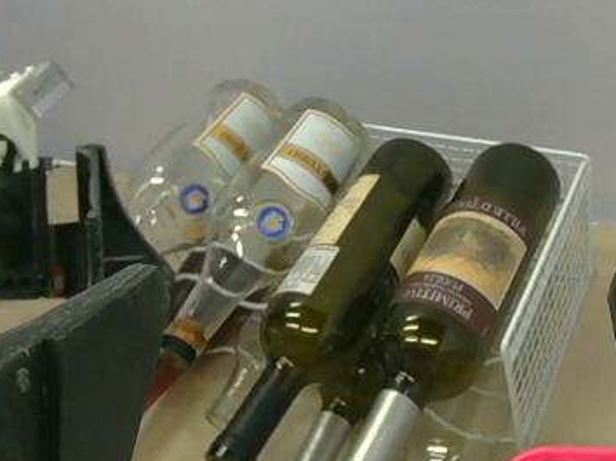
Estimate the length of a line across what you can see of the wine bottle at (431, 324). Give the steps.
True size ≈ 6.6 cm
Opposite edges: (391, 306), (486, 350)
Size in pixels = √((486 - 391)² + (350 - 306)²) = 105 px
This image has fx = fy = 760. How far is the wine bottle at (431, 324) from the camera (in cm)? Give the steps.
Depth = focal length × true size / size in pixels = 760 × 6.6 / 105 = 47.8 cm
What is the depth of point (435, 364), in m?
0.470
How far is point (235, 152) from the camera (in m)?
0.640
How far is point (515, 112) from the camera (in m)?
0.704
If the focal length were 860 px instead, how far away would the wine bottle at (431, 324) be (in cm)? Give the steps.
Depth = focal length × true size / size in pixels = 860 × 6.6 / 105 = 54.1 cm
